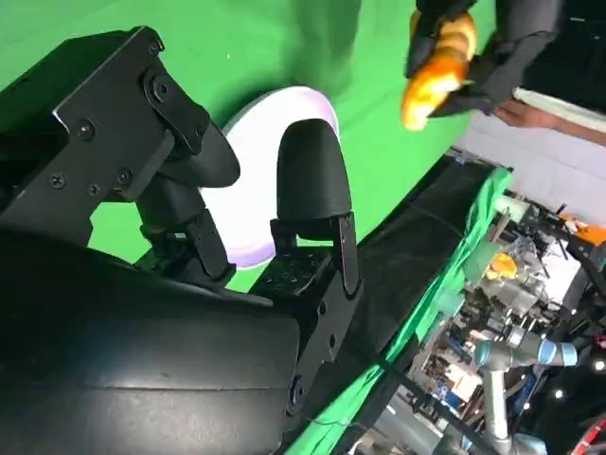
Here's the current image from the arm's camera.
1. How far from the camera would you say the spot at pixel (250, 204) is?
382 mm
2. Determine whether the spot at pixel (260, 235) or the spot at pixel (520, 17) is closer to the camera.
The spot at pixel (520, 17)
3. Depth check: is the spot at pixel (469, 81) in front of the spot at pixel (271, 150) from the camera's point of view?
Yes
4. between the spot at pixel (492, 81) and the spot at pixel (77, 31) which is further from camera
The spot at pixel (492, 81)
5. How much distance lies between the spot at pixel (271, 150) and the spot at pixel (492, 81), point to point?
200 mm
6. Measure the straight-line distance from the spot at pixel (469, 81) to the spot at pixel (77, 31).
271 mm
